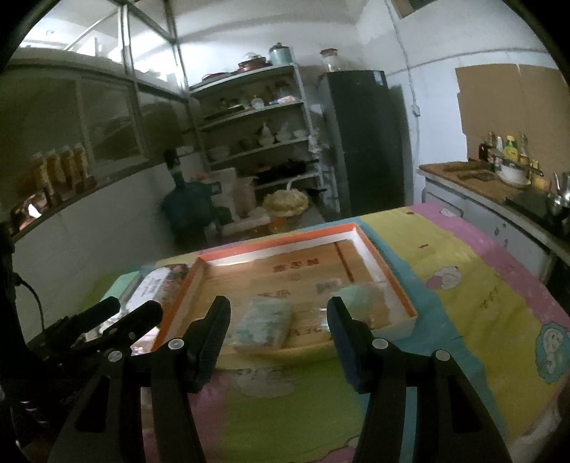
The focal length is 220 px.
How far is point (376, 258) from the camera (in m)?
0.283
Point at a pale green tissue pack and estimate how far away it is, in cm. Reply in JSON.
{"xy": [262, 326], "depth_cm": 22.2}
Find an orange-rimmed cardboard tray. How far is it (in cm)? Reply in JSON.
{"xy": [388, 271], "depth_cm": 24.1}
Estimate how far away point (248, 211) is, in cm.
150.9
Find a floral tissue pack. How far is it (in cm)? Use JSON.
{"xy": [157, 281], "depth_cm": 29.9}
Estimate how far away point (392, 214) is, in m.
0.434
